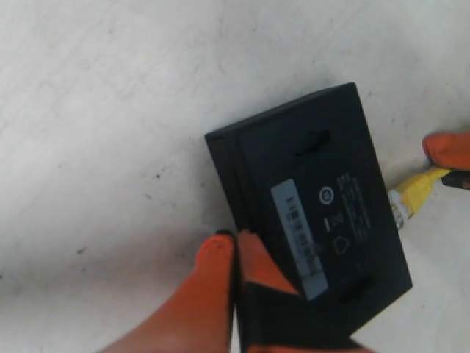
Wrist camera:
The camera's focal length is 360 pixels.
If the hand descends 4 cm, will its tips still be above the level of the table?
Nope

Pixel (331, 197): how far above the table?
2.7 cm

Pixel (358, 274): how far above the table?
2.7 cm

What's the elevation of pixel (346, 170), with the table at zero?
2.7 cm

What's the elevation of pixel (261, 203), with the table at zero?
2.7 cm

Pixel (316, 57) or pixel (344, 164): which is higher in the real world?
Pixel (344, 164)

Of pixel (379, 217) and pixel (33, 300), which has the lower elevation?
Pixel (33, 300)

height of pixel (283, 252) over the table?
2.7 cm

